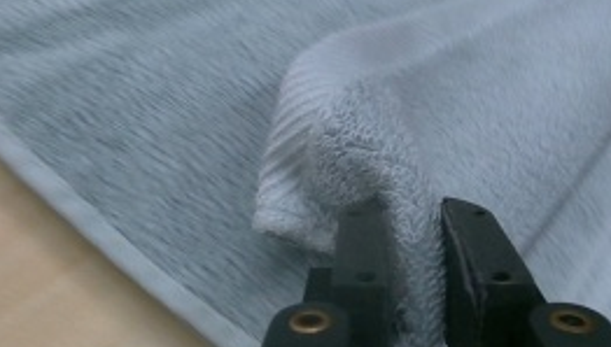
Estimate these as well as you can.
Depth reading at the towel located at (570, 45), in cm? Reply in plain English. Answer: Maybe 23.7 cm.
Looking at this photo, what's the depth of point (178, 115), in cm? Reply in plain English. Answer: 17.4 cm, roughly.
What's the camera-distance offset of point (204, 331) beyond point (462, 294), in cm? Reply in plain English. Answer: About 3.2 cm.
Checking: how far is point (507, 145) from my camera right now, in cm? Reply in plain English. Answer: Point (507, 145) sits about 18.6 cm away.
What's the range from the camera to point (87, 299), in cm? Reply in plain English. Answer: The camera is 13.3 cm from point (87, 299).
The towel located at (570, 45) to point (204, 331), how far, in cm? Reply in plain English. Answer: Around 21.9 cm, point to point.
What distance separates point (609, 280) from the camera, in cm? Reply in plain English. Answer: About 16.2 cm from the camera.
